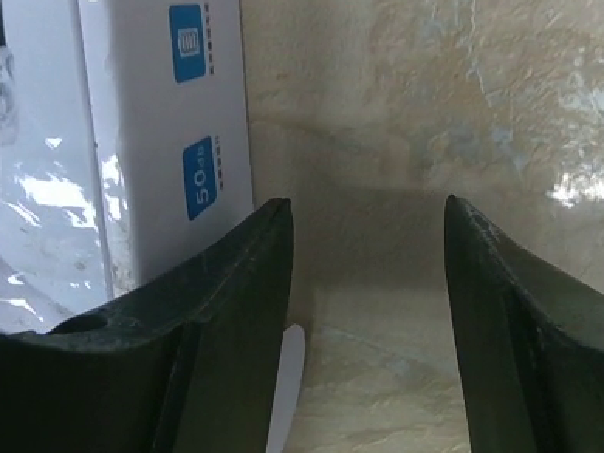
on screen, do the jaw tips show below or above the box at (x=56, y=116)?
below
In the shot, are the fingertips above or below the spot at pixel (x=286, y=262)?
above
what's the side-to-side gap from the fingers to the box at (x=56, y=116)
5.3 centimetres to the left
